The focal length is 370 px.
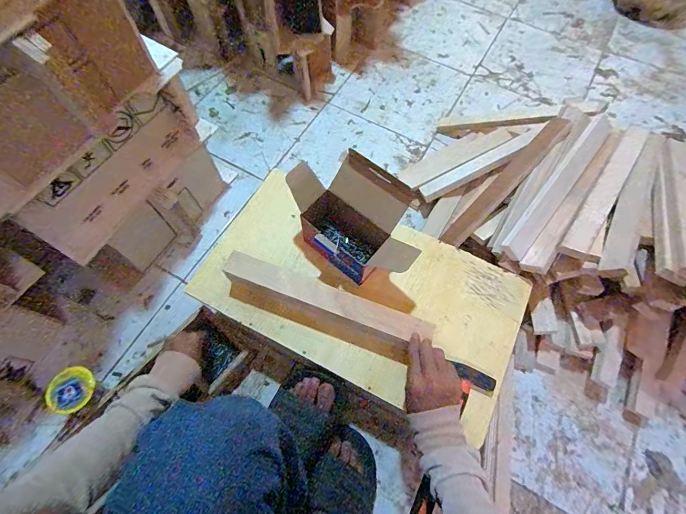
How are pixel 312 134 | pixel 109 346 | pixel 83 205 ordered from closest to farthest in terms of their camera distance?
pixel 83 205
pixel 109 346
pixel 312 134

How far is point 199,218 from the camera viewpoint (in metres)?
0.811

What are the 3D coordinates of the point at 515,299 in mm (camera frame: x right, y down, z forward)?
(299, 73, 631)

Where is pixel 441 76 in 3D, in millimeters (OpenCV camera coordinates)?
(275, -505, 1021)

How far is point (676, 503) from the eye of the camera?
0.612 m

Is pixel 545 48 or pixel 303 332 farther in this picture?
pixel 545 48

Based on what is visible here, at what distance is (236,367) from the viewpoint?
0.661 metres

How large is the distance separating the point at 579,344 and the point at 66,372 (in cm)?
89.9

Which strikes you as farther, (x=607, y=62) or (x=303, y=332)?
(x=607, y=62)

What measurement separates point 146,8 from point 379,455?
3.957 ft

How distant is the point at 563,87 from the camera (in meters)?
1.003

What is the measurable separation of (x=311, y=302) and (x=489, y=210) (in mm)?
386

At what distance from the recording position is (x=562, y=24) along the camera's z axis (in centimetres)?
111.9

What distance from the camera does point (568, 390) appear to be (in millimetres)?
686

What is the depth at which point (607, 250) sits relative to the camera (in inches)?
23.10

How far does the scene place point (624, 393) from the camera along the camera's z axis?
670 mm

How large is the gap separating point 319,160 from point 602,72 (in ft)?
2.768

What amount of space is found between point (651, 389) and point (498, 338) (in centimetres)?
31.8

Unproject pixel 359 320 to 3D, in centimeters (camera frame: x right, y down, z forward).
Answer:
(2.6, 9.6, 55.1)

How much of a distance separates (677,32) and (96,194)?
1.648m

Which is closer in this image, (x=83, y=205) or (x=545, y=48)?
(x=83, y=205)

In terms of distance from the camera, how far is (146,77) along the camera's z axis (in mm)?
582

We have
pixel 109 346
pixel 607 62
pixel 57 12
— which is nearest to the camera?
pixel 57 12
